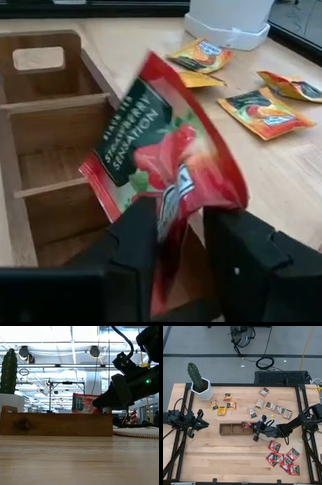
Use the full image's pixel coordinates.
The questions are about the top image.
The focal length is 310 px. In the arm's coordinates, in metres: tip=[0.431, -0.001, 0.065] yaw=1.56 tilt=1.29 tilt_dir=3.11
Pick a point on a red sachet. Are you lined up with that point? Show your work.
Red sachet: pixel (163, 163)
Spot straight below the gripper: (179, 202)
Error right in the picture: about -0.007 m
Error up in the picture: about 0.006 m
Picture right, in the arm's axes = (cos(yaw), sin(yaw)) = (cos(1.56), sin(1.56)) = (0.011, 1.000)
Picture up, in the arm's axes = (-sin(yaw), cos(yaw)) = (-1.000, 0.011)
Move = error right * picture right + error up * picture up = -0.007 * (0.011, 1.000) + 0.006 * (-1.000, 0.011) = (-0.006, -0.007) m
Target = tip + move = (0.431, -0.001) + (-0.006, -0.007) = (0.425, -0.008) m
Distance to move = sqrt((-0.006)^2 + (-0.007)^2) = 0.009 m
Lined up (within 0.02 m)? 0.009 < 0.02, so yes
